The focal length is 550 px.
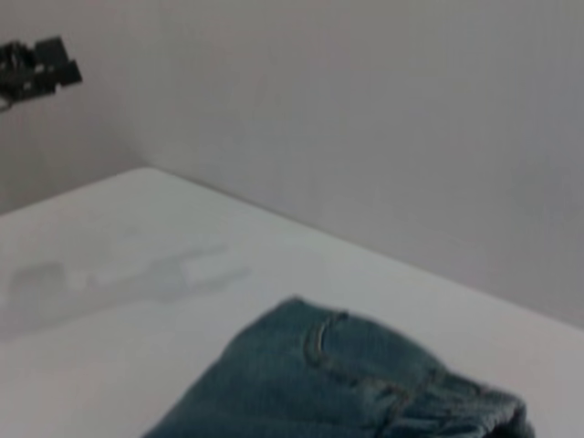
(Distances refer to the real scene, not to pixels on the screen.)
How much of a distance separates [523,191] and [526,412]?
0.149 metres

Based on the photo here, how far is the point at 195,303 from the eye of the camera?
0.498 metres

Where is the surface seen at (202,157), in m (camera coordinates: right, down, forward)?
(-0.123, -0.081, 0.705)

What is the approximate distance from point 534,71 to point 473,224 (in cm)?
13.0

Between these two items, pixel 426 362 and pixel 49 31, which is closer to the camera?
pixel 426 362

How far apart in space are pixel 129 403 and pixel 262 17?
35.2 cm

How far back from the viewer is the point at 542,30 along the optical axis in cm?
34.2

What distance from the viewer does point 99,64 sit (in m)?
0.791

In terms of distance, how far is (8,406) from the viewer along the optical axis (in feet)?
1.329

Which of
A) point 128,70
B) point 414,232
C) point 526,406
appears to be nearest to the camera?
point 526,406

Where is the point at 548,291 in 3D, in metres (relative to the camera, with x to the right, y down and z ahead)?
(0.187, 0.053, 0.415)

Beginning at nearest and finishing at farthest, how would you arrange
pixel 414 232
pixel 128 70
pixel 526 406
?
pixel 526 406, pixel 414 232, pixel 128 70

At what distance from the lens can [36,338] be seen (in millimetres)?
478

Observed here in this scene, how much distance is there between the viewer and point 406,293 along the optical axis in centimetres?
47.6

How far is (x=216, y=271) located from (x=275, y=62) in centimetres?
21.0

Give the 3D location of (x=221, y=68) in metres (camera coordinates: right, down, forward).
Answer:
(-0.083, -0.164, 0.599)

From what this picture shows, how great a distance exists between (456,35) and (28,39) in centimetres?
80.1

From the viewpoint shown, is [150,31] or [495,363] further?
[150,31]

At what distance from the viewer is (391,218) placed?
504 millimetres

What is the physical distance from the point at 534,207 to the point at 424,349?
0.127 meters

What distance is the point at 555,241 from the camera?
39.3cm

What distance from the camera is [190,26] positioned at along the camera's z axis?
0.605 meters
